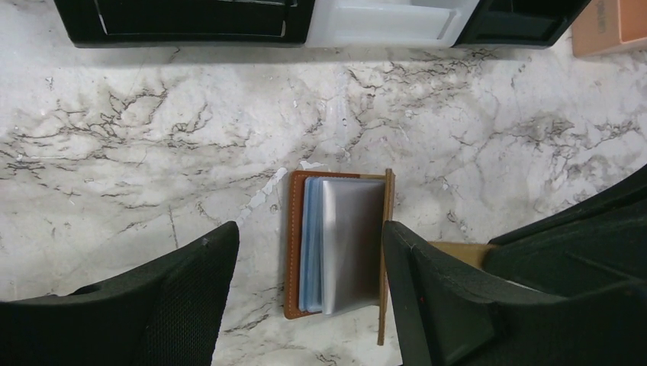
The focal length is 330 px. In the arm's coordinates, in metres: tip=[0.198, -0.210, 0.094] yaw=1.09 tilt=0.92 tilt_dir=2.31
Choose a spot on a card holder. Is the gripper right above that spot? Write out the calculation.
Card holder: at (340, 242)
Spot straight below the gripper: (262, 210)
Offset right in the picture ≈ 0.044 m
Offset up in the picture ≈ -0.020 m
Picture right, in the arm's axes = (cos(yaw), sin(yaw)) = (cos(1.09), sin(1.09)) = (0.462, 0.887)
Picture up, in the arm's axes = (-sin(yaw), cos(yaw)) = (-0.887, 0.462)
Move = offset right * picture right + offset up * picture up = 0.044 * (0.462, 0.887) + (-0.020) * (-0.887, 0.462) = (0.038, 0.030) m
Goal = tip + move = (0.198, -0.210) + (0.038, 0.030) = (0.236, -0.180) m
Distance to move = sqrt(0.038^2 + 0.030^2) = 0.048 m
Lined up (within 0.02 m)? 0.048 >= 0.02, so no
